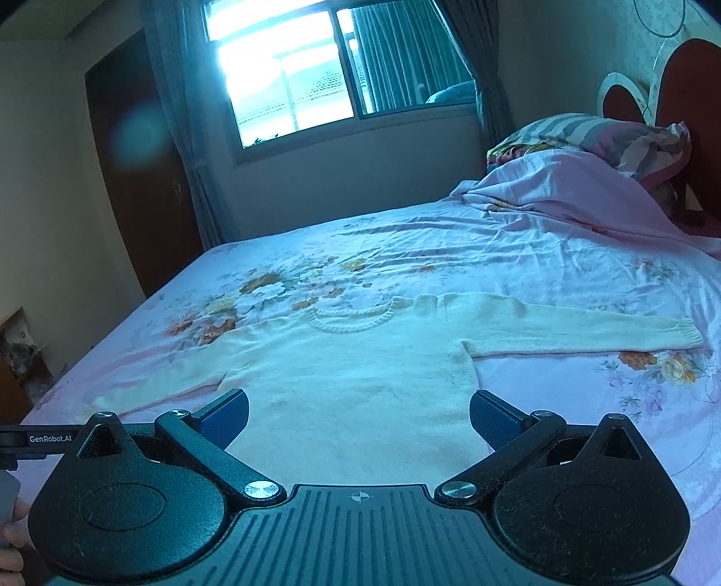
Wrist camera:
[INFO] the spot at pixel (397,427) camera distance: 14.1in
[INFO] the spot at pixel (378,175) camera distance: 76.5in
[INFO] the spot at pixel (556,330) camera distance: 16.8in
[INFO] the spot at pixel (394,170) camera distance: 75.6in
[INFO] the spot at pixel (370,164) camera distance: 75.8in
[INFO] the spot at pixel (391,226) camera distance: 41.7in
